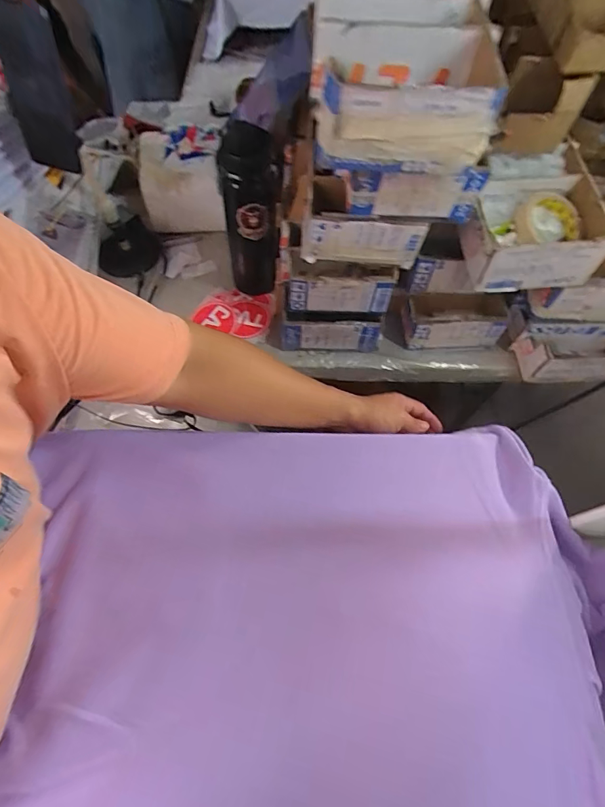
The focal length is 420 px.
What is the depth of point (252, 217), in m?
0.616
